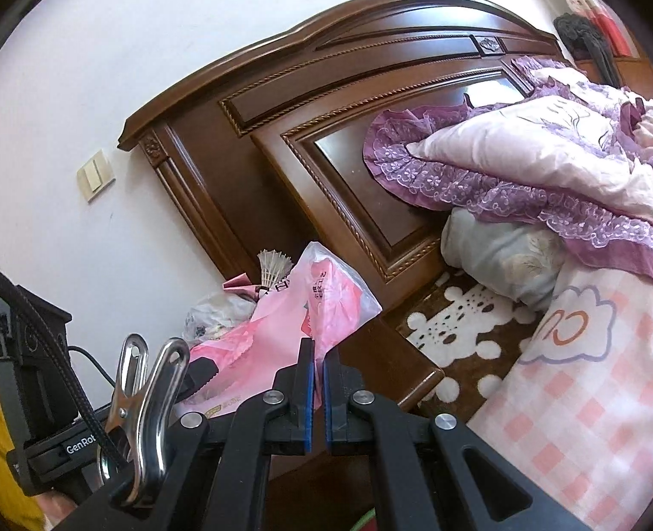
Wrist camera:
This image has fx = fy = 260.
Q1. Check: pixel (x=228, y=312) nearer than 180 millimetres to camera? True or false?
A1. false

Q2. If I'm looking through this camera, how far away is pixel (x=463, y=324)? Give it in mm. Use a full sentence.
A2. The estimated depth of pixel (x=463, y=324) from the camera is 296 millimetres.

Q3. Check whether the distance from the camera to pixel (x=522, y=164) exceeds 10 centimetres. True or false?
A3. true

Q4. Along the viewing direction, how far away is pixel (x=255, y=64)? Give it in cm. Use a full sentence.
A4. The range from the camera to pixel (x=255, y=64) is 39.0 centimetres.

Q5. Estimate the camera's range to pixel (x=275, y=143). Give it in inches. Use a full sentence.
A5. Pixel (x=275, y=143) has a depth from the camera of 14.9 inches.

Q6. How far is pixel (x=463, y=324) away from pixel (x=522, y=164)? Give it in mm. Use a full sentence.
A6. The real-world distance between pixel (x=463, y=324) and pixel (x=522, y=164) is approximately 207 millimetres.

